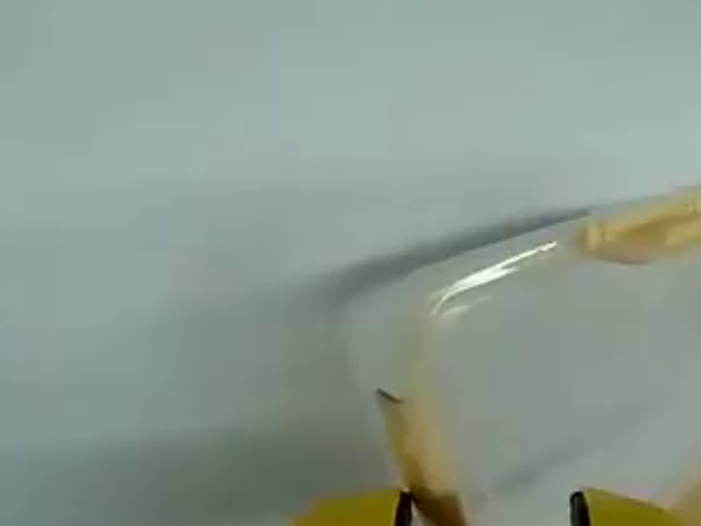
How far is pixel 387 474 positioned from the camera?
0.169m

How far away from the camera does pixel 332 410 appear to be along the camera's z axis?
167mm

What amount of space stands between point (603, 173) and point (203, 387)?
0.188m

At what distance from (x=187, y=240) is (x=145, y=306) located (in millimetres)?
26

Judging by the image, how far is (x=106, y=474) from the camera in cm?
14.7

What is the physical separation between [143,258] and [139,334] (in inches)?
0.97

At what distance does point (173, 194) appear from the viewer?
0.158 m

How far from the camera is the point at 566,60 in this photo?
194 millimetres

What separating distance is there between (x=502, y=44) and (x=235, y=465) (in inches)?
7.70

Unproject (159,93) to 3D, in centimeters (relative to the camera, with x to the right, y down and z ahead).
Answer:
(-7.1, -5.8, 15.7)

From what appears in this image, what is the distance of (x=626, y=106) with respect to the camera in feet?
0.660

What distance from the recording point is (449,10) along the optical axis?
182 mm

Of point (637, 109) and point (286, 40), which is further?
point (637, 109)

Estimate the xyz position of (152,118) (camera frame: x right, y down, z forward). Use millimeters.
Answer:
(-72, -49, 156)

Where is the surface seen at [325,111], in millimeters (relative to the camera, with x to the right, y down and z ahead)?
(-11, -54, 170)

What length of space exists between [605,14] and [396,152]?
0.142 m

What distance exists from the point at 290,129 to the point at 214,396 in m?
0.094

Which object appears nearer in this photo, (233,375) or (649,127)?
(233,375)

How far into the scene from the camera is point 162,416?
0.502 feet

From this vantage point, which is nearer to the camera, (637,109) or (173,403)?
(173,403)

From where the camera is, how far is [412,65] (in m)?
0.177
